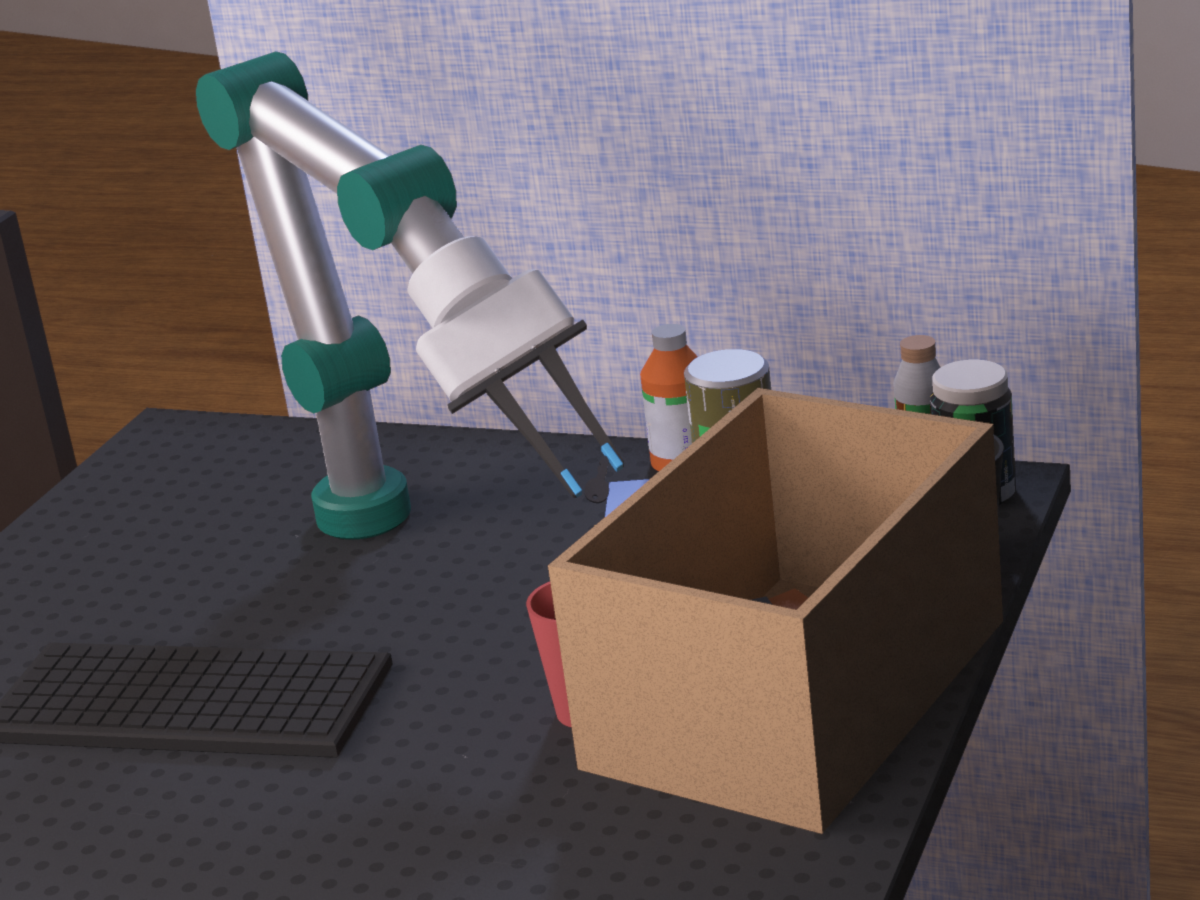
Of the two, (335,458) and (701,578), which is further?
(335,458)

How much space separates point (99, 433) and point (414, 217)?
2.421 meters

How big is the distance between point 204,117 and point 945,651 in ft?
2.517

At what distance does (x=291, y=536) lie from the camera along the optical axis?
210.0 cm

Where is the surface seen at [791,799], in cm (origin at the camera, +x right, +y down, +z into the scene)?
(13.1, 23.8, 161.4)

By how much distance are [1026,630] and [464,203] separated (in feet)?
2.419

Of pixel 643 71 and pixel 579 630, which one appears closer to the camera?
pixel 579 630

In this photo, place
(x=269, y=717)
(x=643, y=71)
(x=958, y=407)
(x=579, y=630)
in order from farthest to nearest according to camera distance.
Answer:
(x=643, y=71)
(x=958, y=407)
(x=269, y=717)
(x=579, y=630)

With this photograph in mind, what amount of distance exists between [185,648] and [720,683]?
0.517 m

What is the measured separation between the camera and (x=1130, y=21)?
2145 mm

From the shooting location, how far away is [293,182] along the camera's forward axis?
1.987 metres

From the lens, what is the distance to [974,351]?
2.345m

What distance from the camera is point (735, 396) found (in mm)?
2024

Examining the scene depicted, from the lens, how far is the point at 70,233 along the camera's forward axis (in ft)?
16.724

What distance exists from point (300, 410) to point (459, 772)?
40.04 inches

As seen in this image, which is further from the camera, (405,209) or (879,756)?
(405,209)

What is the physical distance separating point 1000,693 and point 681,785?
0.928 m

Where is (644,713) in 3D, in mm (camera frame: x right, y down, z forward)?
(31, 184, 1655)

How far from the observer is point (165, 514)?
2.169 m

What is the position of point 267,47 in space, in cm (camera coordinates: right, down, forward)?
(-34.8, -42.1, 247.7)

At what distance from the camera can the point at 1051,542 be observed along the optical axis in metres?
2.412

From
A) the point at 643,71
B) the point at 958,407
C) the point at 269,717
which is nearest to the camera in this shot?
the point at 269,717

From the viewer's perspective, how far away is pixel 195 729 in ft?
5.906
